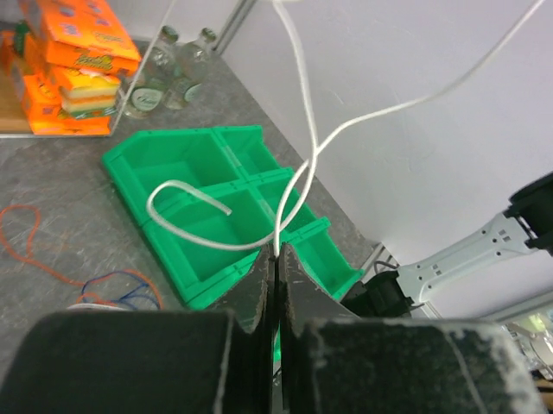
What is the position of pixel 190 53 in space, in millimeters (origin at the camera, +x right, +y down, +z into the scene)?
(-162, -276, 598)

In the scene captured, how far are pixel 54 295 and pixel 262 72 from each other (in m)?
0.771

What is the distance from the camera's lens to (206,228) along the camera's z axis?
1.833ft

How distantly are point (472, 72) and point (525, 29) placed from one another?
0.108 metres

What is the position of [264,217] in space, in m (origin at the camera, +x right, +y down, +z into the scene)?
(-0.028, 0.016, 0.550)

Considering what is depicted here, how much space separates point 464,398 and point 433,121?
82.7cm

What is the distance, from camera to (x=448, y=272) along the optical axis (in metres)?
0.513

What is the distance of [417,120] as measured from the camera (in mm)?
774

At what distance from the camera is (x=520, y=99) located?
66.6 cm

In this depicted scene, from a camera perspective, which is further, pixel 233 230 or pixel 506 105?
pixel 506 105

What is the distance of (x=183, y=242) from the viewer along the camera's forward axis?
0.514 m

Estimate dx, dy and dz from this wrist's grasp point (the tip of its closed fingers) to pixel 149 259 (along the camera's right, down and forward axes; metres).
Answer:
(-0.180, 0.052, 0.318)

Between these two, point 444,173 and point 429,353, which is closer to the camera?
point 429,353

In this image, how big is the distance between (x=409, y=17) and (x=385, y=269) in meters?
0.583

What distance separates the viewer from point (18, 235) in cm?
38.1

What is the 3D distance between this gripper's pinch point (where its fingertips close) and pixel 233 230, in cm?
45.2

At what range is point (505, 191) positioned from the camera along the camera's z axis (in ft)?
2.369

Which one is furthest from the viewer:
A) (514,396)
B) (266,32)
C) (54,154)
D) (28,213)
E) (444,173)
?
(266,32)

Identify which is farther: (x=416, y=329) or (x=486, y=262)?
(x=486, y=262)

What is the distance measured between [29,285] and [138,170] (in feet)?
0.762

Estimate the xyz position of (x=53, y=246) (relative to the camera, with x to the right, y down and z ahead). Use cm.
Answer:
(-27.1, 4.6, 39.7)

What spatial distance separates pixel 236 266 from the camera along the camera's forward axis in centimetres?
45.1

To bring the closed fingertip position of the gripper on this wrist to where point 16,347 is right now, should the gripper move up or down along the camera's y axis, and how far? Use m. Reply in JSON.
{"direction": "down", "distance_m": 0.116}

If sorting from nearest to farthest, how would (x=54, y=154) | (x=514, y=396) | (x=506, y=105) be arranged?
(x=514, y=396), (x=54, y=154), (x=506, y=105)

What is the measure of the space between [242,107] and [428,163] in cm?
47.6

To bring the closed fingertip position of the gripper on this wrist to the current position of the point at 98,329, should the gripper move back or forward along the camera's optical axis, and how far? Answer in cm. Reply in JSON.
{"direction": "back", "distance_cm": 11.6}

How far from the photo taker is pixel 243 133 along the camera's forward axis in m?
0.660
